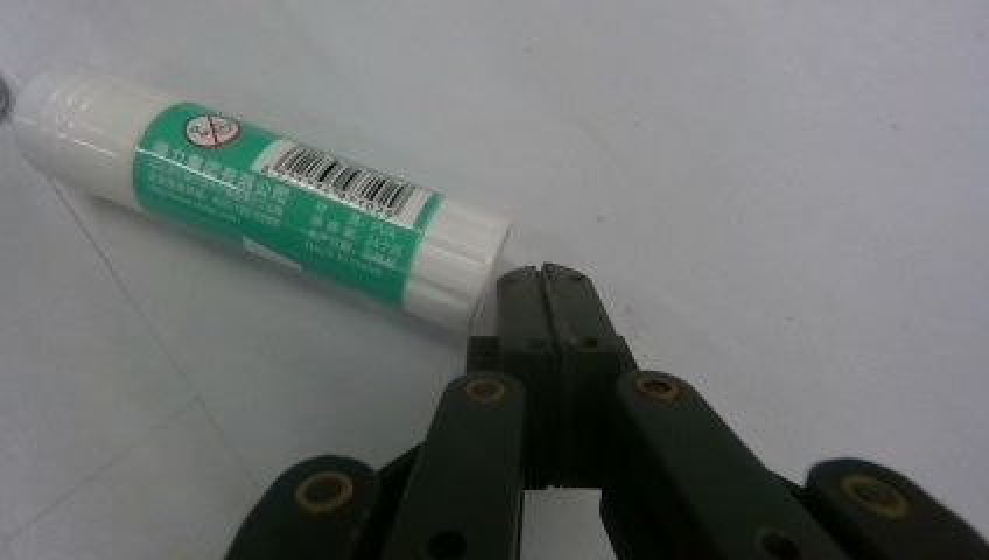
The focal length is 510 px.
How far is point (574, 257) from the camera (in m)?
0.120
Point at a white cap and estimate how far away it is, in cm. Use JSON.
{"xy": [85, 110], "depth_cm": 9.7}
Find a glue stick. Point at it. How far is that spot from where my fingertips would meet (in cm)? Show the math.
Where the fingertips would meet: at (533, 308), depth ≈ 11.2 cm
Glue stick: at (159, 155), depth ≈ 9.5 cm
Ahead = object depth − fingertip depth = 9.5 − 11.2 = -1.7 cm
Right of the fingertips ≈ -7.2 cm
Down from the fingertips ≈ -3.0 cm
Straight-line distance = √(ahead² + right² + down²) = √((-1.7)² + (-7.2)² + (-3.0)²) = 8.0 cm
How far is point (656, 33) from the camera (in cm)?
13.3
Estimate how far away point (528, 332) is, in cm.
7.9
